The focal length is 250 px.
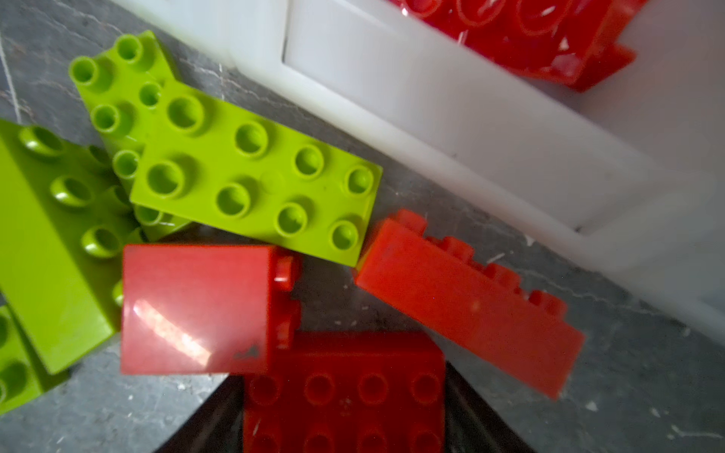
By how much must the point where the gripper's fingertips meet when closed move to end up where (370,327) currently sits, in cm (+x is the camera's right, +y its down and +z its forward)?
(1.0, -1.3, 0.5)

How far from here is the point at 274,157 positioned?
0.243 feet

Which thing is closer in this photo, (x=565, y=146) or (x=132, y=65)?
(x=565, y=146)

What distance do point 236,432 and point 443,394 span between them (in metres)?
0.066

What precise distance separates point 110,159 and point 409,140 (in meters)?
0.106

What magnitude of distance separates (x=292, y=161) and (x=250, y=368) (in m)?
0.054

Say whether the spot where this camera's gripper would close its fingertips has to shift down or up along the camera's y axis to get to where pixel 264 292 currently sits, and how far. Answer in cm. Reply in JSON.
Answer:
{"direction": "up", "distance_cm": 3.4}

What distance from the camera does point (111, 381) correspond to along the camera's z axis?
0.315 ft

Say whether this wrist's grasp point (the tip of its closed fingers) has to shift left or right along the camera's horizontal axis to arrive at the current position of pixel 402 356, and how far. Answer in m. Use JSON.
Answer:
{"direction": "right", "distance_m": 0.018}

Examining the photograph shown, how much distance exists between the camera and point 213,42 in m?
0.066

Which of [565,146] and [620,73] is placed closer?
[565,146]

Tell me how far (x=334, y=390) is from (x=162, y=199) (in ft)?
0.224

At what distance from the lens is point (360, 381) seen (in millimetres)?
75

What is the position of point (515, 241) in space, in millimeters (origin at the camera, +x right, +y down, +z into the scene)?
(67, 6, 102)

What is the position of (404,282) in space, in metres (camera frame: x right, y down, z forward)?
(0.015, 0.014, 0.068)

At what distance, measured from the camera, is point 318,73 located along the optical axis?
0.063 metres

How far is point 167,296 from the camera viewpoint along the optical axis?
6.7cm

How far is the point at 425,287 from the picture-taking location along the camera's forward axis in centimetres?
6.8

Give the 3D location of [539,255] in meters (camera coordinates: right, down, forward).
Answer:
(0.077, 0.011, 0.102)

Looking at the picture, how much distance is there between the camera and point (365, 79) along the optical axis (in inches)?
2.43

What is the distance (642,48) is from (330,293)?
5.11 inches

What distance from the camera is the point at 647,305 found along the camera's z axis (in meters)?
0.103

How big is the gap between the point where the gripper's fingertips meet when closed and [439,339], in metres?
0.038

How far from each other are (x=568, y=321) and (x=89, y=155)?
0.186 meters
